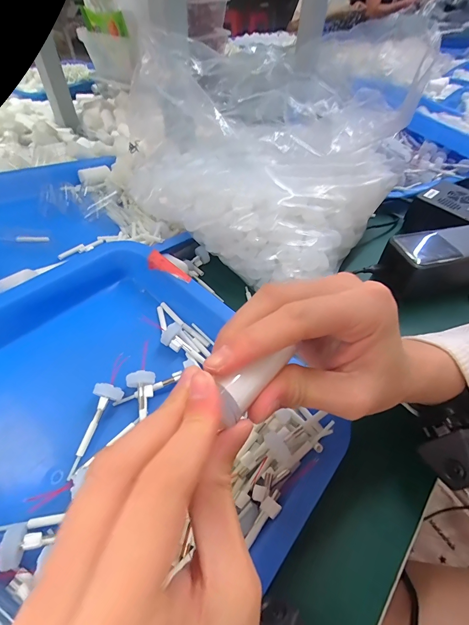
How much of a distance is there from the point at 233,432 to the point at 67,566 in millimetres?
61

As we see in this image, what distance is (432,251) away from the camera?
31.5 cm

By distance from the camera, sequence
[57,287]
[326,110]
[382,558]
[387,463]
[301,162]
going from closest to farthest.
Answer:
[382,558]
[387,463]
[57,287]
[301,162]
[326,110]

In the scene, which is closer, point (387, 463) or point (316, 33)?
point (387, 463)

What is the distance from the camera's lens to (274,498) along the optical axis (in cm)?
19.2

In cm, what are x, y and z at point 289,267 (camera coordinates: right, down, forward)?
(5.4, -4.4, 30.6)

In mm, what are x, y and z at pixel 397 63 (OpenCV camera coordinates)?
(526, -805, 1017)

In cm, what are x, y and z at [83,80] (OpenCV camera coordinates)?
(-36.5, -56.1, 76.1)

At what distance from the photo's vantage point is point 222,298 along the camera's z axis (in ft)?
1.103

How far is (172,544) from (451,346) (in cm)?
20.0

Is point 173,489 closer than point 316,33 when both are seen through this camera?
Yes

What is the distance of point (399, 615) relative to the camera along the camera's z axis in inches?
9.64

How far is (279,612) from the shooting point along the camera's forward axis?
0.464ft

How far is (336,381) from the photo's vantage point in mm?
148

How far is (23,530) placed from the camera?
7.06 inches

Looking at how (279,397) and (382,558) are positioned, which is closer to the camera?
(279,397)

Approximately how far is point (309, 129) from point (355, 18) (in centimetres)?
129.8

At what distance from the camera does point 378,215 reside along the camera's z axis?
17.75 inches

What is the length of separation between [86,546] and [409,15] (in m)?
2.047

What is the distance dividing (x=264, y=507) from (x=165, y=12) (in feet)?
1.544

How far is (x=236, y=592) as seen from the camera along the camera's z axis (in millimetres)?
96

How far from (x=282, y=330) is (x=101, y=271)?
0.212 meters

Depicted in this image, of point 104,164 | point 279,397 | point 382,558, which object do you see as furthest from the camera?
point 104,164
